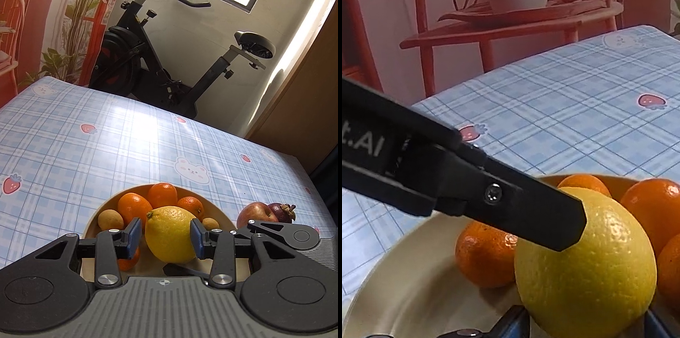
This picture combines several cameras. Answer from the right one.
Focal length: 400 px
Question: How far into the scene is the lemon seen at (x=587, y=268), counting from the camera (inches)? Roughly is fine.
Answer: 5 inches.

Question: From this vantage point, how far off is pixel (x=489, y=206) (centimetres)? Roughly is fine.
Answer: 11 centimetres.

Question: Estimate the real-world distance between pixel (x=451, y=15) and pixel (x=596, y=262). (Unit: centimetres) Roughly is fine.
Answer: 80 centimetres.

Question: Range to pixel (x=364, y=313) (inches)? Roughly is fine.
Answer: 7 inches.

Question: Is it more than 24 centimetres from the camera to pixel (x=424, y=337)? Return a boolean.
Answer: False

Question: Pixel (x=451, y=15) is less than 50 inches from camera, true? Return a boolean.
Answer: True

